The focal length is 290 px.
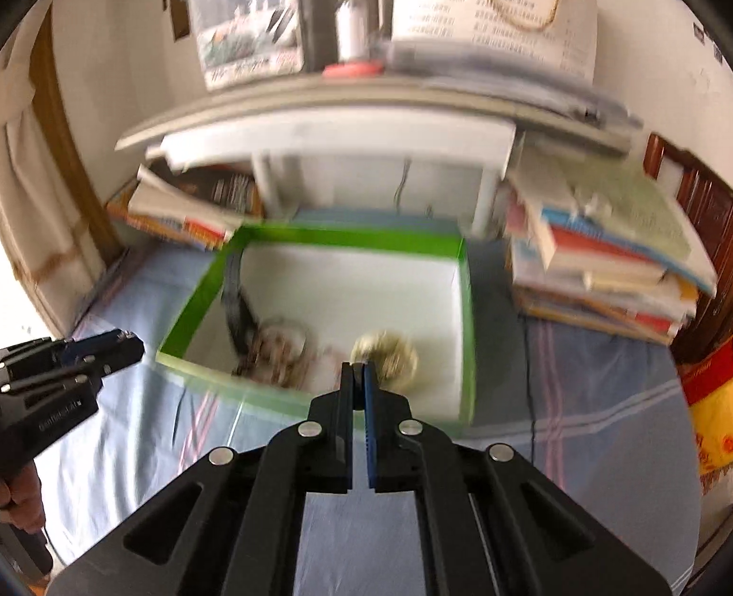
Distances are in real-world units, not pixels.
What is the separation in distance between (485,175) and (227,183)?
1.337 feet

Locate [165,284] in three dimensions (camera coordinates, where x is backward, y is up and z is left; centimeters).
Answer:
(-37.9, 2.0, 31.3)

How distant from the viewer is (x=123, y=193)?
1.243ft

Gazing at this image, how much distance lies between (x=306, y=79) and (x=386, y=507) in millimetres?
371

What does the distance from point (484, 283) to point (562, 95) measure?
251mm

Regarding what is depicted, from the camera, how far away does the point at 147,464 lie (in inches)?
8.13

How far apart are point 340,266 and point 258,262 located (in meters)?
0.111

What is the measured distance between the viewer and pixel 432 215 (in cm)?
49.6

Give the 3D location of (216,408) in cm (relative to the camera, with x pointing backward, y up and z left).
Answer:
(-25.9, -11.5, 15.4)

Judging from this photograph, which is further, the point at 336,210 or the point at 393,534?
the point at 336,210

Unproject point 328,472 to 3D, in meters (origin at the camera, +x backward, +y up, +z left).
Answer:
(-0.065, -0.044, 0.009)

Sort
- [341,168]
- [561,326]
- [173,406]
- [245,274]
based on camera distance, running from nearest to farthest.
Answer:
[173,406], [561,326], [245,274], [341,168]

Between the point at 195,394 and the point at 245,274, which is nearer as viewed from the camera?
the point at 195,394

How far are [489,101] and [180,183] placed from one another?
1.402 ft

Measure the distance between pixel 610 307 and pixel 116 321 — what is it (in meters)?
0.706

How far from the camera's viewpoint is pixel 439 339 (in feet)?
1.007

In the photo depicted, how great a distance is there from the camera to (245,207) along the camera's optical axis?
1.361 ft

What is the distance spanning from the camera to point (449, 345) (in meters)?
0.301

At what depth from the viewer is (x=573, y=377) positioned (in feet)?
0.836

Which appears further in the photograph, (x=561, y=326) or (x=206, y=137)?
(x=561, y=326)

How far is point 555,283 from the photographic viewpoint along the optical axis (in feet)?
0.829

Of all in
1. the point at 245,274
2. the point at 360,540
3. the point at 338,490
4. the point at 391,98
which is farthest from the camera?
the point at 245,274

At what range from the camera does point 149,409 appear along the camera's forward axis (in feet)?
0.813
